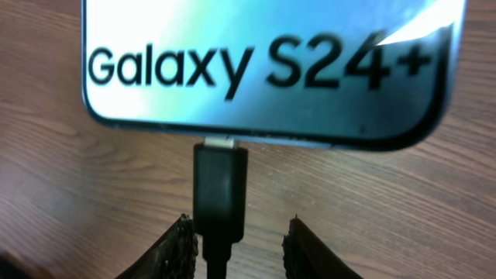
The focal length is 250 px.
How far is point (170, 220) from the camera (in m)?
0.302
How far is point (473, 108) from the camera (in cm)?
24.5
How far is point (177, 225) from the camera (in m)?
0.082
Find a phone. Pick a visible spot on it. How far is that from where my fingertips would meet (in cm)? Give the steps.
Where the fingertips would meet: at (245, 230), depth ≈ 9.5 cm
Phone: at (308, 73), depth ≈ 3.9 cm
Forward = object depth − fingertip depth = 3.9 − 9.5 = -5.6 cm
Right of the fingertips ≈ 1.0 cm
Down from the fingertips ≈ -4.5 cm
Total distance = √(forward² + right² + down²) = √((-5.6)² + 1.0² + (-4.5)²) = 7.3 cm
